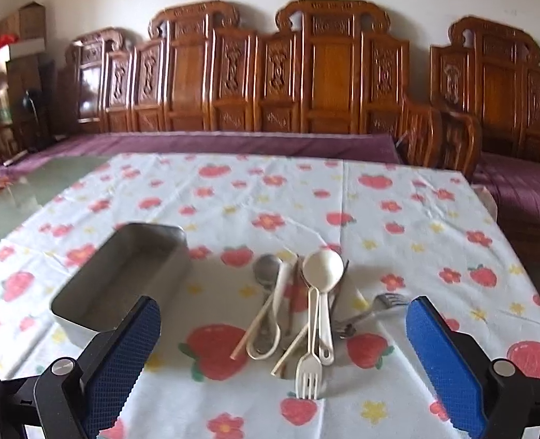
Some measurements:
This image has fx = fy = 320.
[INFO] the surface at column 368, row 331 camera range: 34.6 cm
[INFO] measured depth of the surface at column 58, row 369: 6.8 cm
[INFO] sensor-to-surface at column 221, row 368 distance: 31.2 cm
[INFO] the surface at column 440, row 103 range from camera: 117.0 cm
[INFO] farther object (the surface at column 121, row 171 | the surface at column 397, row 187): the surface at column 121, row 171
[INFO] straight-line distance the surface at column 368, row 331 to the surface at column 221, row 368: 17.3 cm
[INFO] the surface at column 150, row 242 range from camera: 47.9 cm
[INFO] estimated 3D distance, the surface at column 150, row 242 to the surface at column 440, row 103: 127.1 cm
